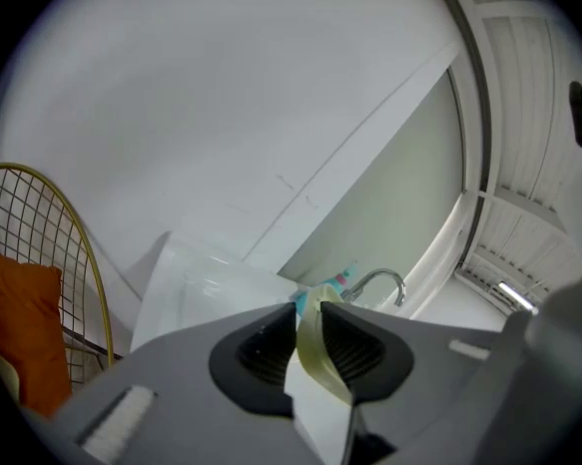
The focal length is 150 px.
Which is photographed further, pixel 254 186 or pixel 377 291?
pixel 377 291

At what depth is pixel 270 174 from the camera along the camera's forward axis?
0.266 metres

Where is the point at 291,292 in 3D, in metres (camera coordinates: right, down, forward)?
(0.002, 0.160, 0.382)

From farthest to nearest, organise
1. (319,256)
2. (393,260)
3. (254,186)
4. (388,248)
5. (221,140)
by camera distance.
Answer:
(393,260) > (388,248) > (319,256) > (254,186) > (221,140)

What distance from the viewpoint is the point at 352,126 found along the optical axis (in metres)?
0.272

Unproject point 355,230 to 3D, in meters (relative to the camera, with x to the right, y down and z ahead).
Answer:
(0.290, -0.011, 0.637)

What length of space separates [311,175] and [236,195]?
0.505 feet

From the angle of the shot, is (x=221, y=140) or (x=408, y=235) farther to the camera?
(x=408, y=235)

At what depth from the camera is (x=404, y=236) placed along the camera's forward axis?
0.874m

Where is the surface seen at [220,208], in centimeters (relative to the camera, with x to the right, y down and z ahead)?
(-12.9, -4.4, 26.0)

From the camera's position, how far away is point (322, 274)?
0.684 metres

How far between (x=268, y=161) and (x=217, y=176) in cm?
9.2

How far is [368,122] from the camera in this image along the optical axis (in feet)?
0.913

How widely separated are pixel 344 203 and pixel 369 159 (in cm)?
23.0

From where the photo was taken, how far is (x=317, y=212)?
0.338 m

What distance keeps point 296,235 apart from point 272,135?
0.704ft

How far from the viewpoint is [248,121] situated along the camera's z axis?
0.210 metres

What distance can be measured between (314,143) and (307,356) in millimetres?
322

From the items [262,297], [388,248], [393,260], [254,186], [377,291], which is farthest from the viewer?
[377,291]

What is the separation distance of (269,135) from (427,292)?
285.9 cm

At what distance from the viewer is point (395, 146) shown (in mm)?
517

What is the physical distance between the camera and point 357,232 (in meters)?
0.649
